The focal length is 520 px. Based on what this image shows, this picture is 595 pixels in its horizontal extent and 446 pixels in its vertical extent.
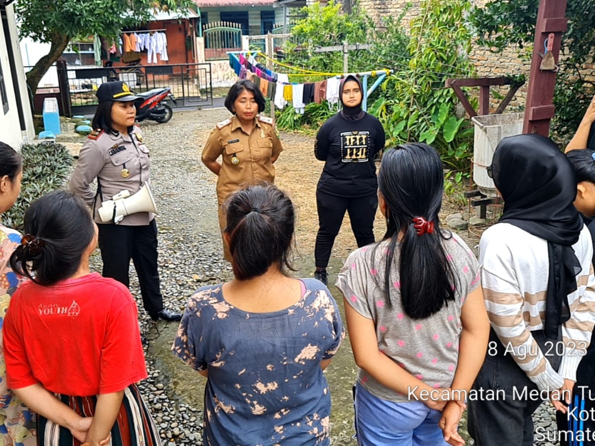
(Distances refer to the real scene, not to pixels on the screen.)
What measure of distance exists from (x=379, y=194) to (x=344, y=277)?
0.29 m

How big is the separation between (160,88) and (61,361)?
43.4 feet

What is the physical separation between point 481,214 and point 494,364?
367 cm

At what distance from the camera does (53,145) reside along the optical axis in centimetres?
817

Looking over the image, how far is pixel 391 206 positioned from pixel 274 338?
545mm

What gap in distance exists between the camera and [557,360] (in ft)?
6.34

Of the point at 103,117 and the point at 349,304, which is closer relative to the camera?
the point at 349,304

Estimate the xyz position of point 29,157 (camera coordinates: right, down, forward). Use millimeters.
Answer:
(-3835, -944, 7355)

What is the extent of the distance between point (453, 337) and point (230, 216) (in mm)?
811

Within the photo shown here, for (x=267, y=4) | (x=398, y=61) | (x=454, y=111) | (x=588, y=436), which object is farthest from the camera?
(x=267, y=4)

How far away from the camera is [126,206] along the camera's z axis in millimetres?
2988

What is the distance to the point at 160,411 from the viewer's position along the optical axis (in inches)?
109

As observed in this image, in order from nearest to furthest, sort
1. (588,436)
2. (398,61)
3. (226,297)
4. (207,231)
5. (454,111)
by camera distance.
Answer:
(226,297), (588,436), (207,231), (454,111), (398,61)

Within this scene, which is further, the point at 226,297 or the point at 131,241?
the point at 131,241

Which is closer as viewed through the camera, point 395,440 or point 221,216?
point 395,440

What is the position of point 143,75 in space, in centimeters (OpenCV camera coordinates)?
(-457, -439, 1540)

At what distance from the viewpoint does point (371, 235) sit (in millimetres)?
3942

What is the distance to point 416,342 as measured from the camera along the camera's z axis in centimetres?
166

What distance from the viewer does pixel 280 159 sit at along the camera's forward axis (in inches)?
330

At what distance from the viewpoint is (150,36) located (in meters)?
17.0

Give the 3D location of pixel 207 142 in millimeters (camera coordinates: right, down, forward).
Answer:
(-641, -573, 3713)

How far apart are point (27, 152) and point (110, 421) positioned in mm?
7142

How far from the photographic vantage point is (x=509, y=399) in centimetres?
188
